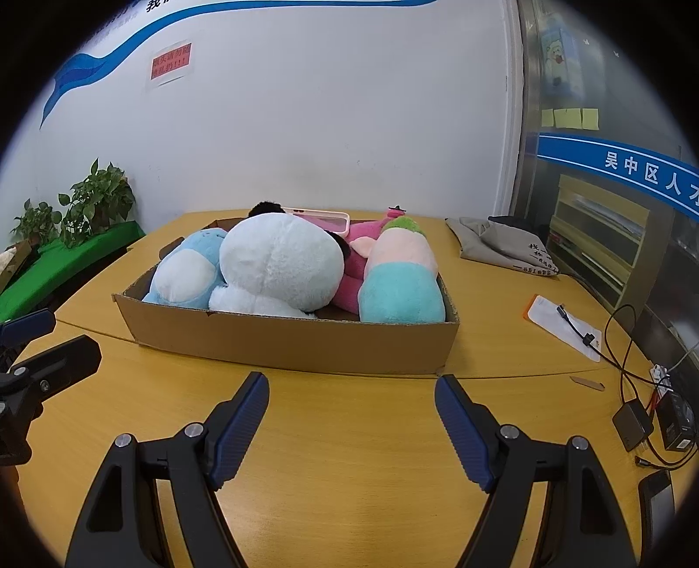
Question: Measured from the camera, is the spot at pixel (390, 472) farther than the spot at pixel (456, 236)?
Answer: Nope.

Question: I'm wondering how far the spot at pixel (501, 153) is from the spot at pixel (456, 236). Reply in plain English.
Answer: Just about 43.0 cm.

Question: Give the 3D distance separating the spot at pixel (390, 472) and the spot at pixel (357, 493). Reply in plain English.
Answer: About 3.4 cm apart.

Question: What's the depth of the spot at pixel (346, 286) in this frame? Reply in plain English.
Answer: 35.3 cm from the camera.

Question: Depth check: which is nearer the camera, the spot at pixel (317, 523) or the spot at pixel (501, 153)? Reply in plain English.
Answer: The spot at pixel (317, 523) is closer.

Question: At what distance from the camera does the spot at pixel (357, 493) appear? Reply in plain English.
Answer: 17.3 cm from the camera.

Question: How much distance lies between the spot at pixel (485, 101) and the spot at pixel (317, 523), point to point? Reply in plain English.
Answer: About 107.1 cm.

